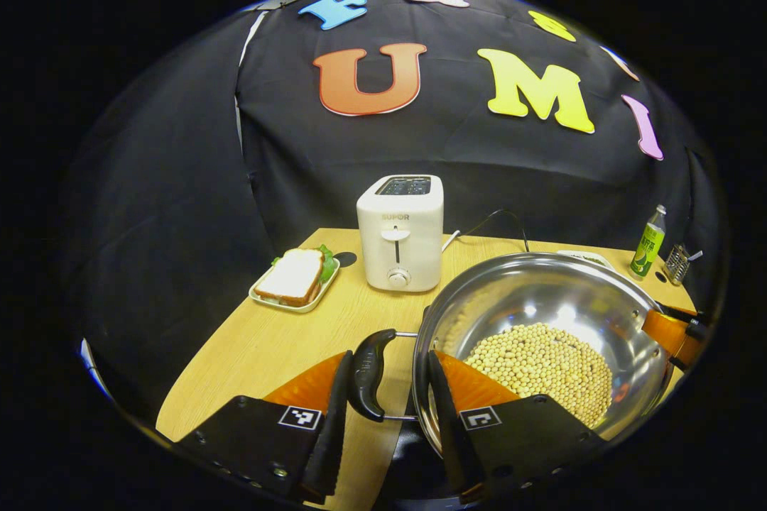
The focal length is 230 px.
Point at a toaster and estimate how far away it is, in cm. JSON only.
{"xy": [400, 204], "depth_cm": 26.4}
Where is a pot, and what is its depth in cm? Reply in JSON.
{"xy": [527, 288], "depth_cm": 22.1}
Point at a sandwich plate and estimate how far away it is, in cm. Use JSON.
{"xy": [309, 307], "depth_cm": 29.0}
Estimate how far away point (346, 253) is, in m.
0.45
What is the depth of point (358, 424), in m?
0.16
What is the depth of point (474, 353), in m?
0.19
